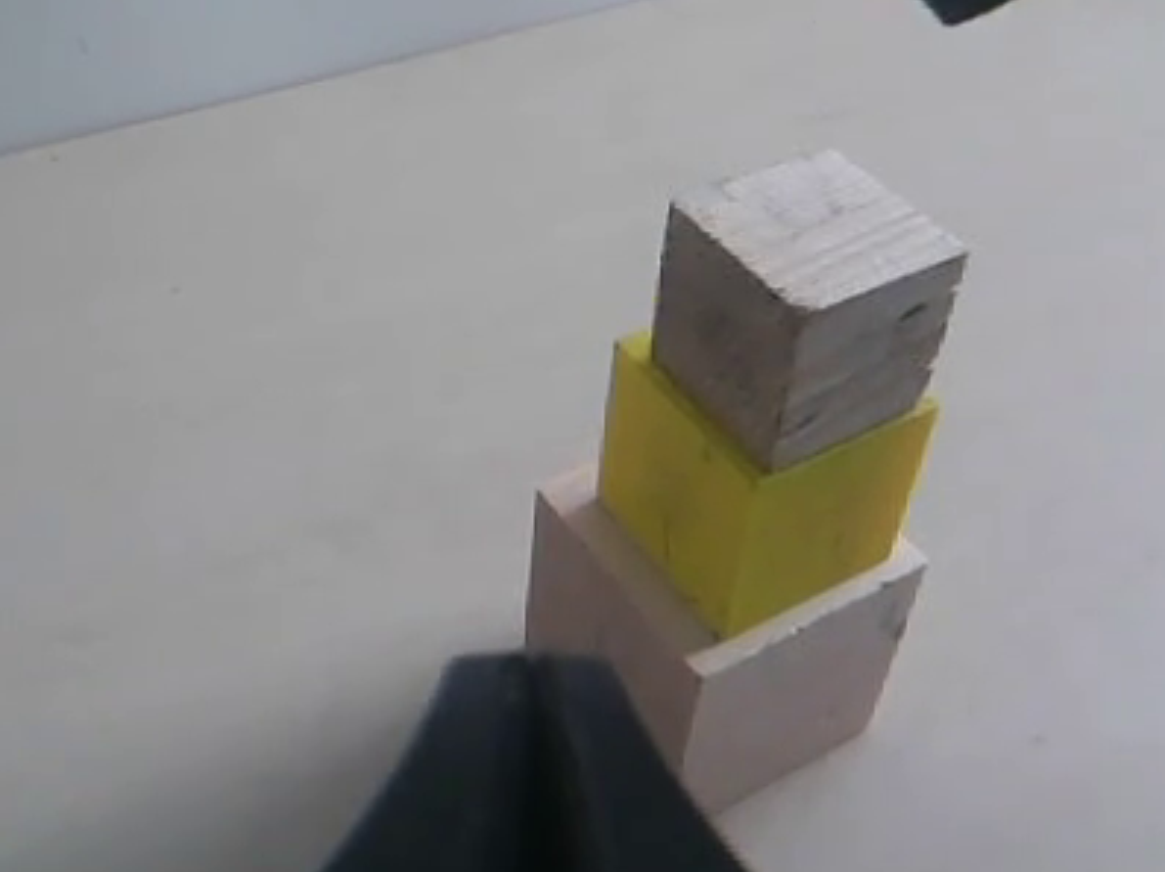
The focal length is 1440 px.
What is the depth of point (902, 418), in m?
0.354
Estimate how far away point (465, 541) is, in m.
0.501
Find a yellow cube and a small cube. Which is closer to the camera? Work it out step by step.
Yellow cube: at (752, 544), depth ≈ 35.2 cm
Small cube: at (805, 283), depth ≈ 31.1 cm
Comparison: 31.1 < 35.2
Closer: small cube
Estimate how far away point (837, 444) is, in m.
0.345
